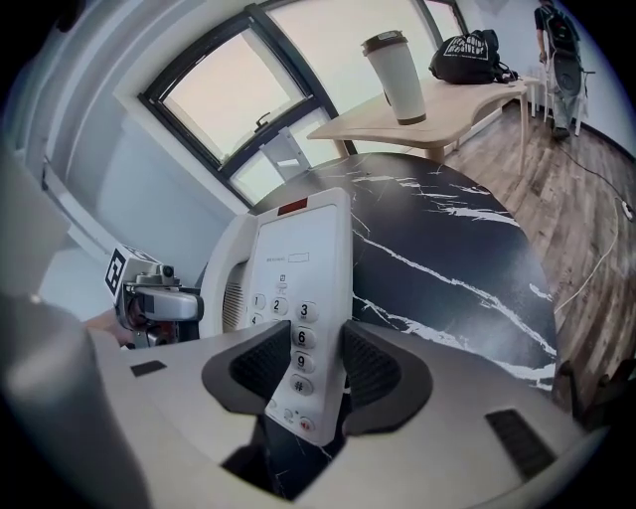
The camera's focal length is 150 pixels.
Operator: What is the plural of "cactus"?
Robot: The plural of "cactus" is "cacti" or "cactuses".
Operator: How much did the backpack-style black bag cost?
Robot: I can't tell the bag's price from a photo.
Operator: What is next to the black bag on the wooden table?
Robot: A pale cup with a dark lid stands on the wooden table near the black bag.
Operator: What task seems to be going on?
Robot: A gripper seems to be picking up or putting down a white telephone.
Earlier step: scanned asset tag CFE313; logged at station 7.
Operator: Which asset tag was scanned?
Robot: CFE313
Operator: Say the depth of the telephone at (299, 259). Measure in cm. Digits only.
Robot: 11.3
